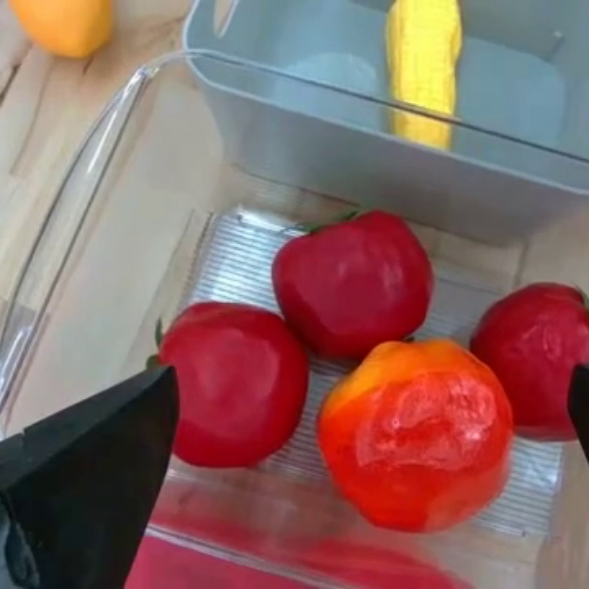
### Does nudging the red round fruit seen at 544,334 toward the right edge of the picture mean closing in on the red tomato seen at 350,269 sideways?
no

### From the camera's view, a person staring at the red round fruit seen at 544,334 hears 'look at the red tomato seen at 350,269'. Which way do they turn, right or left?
left

